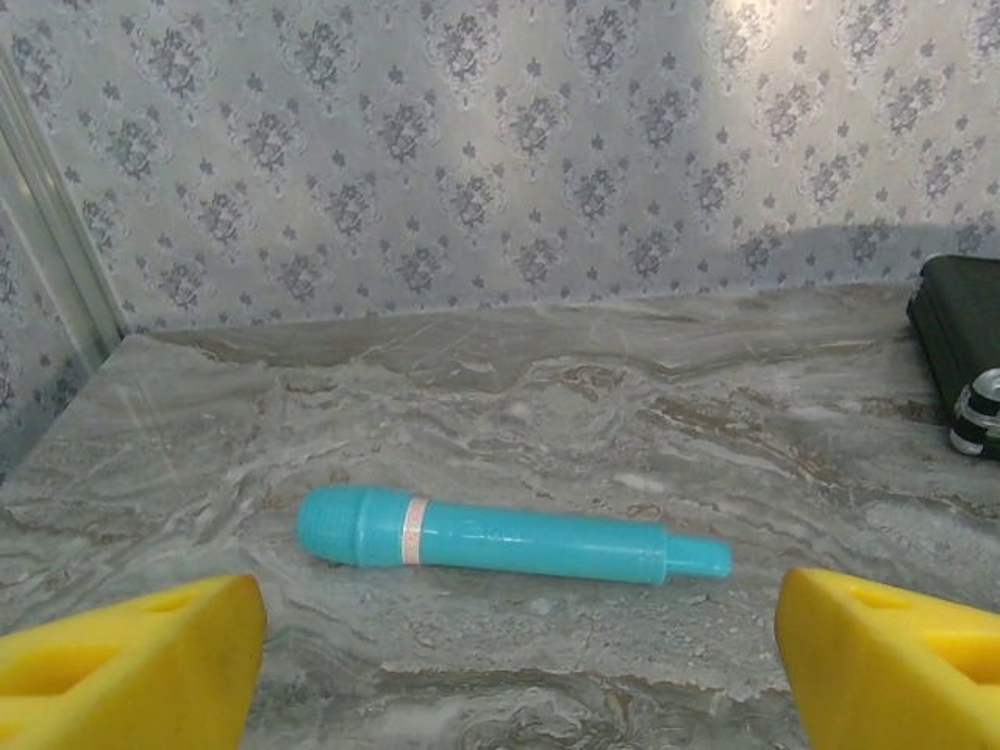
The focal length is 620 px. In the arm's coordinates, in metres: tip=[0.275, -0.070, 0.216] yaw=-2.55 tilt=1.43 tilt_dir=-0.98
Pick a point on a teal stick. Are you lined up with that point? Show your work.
Teal stick: pixel (508, 536)
Going straight down, the gripper lands: below the image
Gap right in the image: about -0.006 m
Gap up in the image: about 0.169 m
Image right, in the arm's axes = (cos(yaw), sin(yaw)) = (cos(-2.55), sin(-2.55)) = (-0.830, -0.558)
Image up, in the arm's axes = (-sin(yaw), cos(yaw)) = (0.558, -0.830)
Move = gap right * image right + gap up * image up = -0.006 * (-0.830, -0.558) + 0.169 * (0.558, -0.830) = (0.099, -0.137) m
Target = tip + move = (0.275, -0.070) + (0.099, -0.137) = (0.374, -0.207) m
Length of the move = sqrt(0.099^2 + (-0.137)^2) = 0.169 m
Lined up (within 0.02 m)? 0.169 >= 0.02, so no
